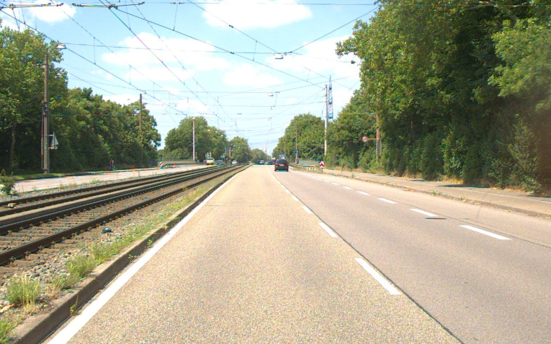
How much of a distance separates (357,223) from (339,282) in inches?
318

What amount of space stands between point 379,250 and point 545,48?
17.1 metres

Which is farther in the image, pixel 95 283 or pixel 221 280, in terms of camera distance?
pixel 221 280

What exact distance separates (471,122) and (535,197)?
13.4 m

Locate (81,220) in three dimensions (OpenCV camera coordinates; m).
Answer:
(-4.89, 1.19, 17.49)

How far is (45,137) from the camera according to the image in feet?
254

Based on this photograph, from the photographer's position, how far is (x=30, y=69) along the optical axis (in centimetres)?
6930

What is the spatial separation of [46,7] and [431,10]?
65.7ft

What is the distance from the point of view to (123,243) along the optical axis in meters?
11.0

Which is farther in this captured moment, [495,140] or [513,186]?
[495,140]

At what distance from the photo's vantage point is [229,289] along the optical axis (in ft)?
26.9

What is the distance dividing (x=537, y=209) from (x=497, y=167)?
13763 millimetres

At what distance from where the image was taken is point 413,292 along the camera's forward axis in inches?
318

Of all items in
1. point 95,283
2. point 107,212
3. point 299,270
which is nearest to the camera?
point 95,283

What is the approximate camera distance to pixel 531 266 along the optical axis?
34.1ft

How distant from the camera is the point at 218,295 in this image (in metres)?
7.87

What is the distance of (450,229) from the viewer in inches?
611

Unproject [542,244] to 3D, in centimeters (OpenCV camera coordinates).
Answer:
(501, 129, 1303)

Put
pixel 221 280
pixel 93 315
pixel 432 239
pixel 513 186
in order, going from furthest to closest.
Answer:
pixel 513 186 → pixel 432 239 → pixel 221 280 → pixel 93 315

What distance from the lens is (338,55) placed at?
59.3m

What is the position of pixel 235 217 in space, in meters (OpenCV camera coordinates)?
(-1.06, 1.12, 18.10)

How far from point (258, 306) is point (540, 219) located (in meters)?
13.5

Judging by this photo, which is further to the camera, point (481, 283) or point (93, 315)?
point (481, 283)
